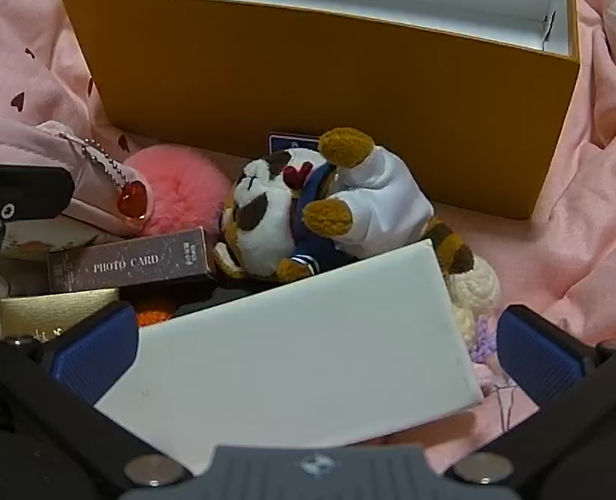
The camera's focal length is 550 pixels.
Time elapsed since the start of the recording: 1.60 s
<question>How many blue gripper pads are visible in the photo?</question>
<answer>There are two blue gripper pads visible.</answer>
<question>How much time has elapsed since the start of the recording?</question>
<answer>The elapsed time since the start of the recording is 1.60 s.</answer>
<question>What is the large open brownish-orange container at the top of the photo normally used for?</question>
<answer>Storing or holding items</answer>
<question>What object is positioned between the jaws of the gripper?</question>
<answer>A white rectangular box</answer>
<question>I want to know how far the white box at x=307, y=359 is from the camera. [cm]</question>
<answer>18.3cm.</answer>
